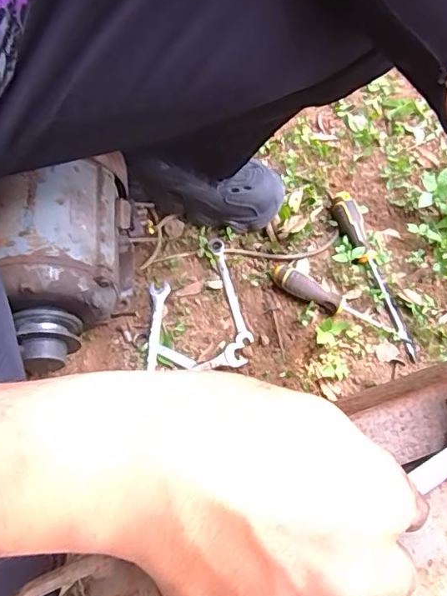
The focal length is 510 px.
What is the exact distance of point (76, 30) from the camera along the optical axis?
37.7cm

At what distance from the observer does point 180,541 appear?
0.536ft

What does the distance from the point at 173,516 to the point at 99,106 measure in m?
0.338

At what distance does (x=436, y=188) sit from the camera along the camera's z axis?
0.668 metres

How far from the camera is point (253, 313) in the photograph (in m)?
0.651

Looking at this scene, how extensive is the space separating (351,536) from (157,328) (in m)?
0.487

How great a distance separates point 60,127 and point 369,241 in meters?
0.433

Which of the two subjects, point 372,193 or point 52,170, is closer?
point 52,170

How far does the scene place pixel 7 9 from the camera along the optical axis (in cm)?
27.9

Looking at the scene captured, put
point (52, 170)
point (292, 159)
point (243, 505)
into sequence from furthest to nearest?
point (292, 159) → point (52, 170) → point (243, 505)

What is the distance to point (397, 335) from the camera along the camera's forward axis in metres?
0.630

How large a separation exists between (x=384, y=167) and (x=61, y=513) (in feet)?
2.303

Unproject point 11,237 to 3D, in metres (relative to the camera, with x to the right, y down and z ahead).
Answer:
(-0.204, -0.060, 0.508)

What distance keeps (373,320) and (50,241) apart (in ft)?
1.284

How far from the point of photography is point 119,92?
401mm

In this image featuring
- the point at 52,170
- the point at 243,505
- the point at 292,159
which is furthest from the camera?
the point at 292,159

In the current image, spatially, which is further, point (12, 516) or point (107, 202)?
point (107, 202)

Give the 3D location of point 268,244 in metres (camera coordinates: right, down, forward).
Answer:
(0.064, -0.073, 0.691)

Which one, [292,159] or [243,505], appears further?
[292,159]

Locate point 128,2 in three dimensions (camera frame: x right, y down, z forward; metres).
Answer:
(-0.066, -0.210, 0.364)

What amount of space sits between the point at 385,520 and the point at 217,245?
1.786ft

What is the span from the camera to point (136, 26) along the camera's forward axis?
37.1 centimetres

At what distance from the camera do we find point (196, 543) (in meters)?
0.163
